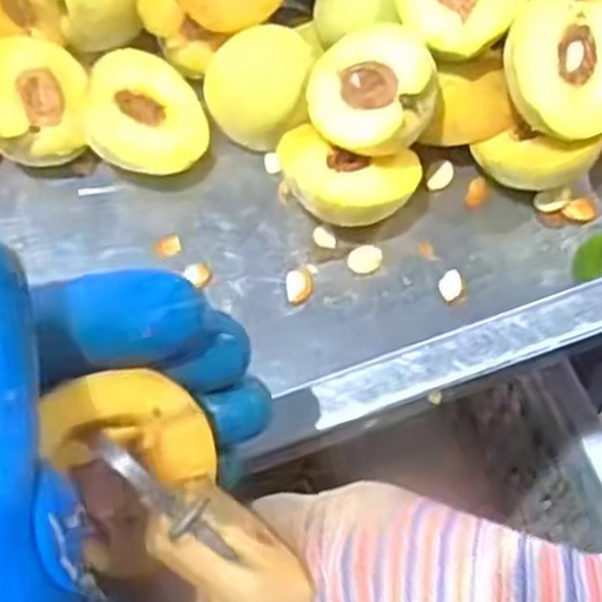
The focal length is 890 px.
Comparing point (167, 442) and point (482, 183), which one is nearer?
point (167, 442)

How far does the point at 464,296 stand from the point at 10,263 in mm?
228

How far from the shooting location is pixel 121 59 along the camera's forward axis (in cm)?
41.2

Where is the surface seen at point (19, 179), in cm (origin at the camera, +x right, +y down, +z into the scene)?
(-13.2, -5.7, 43.3)

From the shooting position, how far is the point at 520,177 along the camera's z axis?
389 mm

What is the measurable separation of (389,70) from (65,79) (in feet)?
0.508

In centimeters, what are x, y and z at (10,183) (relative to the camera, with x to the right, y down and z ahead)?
(-13.7, -5.5, 43.2)

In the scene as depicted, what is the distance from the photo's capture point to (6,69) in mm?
410

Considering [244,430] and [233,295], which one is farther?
[233,295]

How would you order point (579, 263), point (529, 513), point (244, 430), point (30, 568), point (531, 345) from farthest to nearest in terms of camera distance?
point (529, 513) → point (579, 263) → point (531, 345) → point (244, 430) → point (30, 568)

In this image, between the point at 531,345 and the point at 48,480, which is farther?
the point at 531,345

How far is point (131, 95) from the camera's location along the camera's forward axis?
40.6 cm

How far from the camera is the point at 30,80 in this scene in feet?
1.367

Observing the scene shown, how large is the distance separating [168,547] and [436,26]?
258 millimetres

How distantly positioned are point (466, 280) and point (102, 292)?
208 mm

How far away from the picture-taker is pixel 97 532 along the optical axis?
236 millimetres

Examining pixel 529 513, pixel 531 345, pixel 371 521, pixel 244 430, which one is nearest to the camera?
pixel 371 521

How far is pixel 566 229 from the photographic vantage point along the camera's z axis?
1.327 ft

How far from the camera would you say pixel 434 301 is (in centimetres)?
39.0

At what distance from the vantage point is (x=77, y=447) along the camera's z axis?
22.6cm

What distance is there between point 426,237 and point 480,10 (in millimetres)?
100

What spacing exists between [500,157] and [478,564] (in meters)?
0.228

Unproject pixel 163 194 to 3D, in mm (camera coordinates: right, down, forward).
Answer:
(-65, -50, 428)
